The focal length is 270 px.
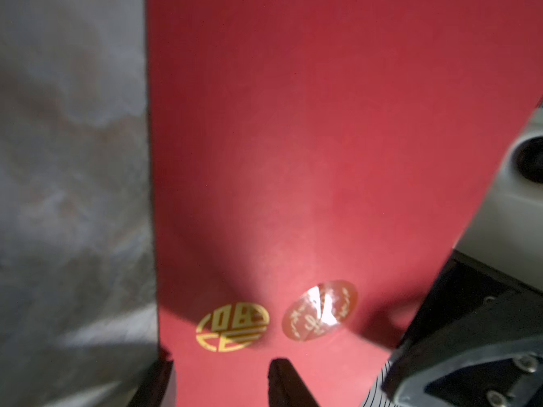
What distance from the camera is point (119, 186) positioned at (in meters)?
0.05

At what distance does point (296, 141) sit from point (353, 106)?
15 mm

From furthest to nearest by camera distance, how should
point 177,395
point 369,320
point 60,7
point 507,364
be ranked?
point 507,364
point 369,320
point 177,395
point 60,7

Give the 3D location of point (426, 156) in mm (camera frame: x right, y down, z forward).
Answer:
(41, -12, 85)

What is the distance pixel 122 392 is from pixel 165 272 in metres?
0.04

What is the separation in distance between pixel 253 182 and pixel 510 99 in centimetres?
7.3

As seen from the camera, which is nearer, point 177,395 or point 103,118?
point 103,118

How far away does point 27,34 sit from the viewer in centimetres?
3.1

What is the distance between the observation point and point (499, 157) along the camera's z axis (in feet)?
0.32

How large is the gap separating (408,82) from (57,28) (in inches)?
2.76

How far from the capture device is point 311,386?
0.12 m

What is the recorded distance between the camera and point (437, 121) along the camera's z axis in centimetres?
8.0

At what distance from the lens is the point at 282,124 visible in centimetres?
6.2

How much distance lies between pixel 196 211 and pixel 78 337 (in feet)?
0.12

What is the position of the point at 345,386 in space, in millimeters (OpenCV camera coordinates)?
(34, 82, 137)

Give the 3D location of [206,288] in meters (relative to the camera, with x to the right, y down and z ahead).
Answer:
(-0.019, 0.024, 0.078)

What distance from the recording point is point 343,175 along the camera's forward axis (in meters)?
0.08

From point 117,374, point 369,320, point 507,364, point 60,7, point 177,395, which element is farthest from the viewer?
point 507,364

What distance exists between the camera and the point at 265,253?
0.266 feet

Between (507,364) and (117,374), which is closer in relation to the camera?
(117,374)

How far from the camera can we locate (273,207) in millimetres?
74

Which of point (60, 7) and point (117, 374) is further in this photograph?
point (117, 374)
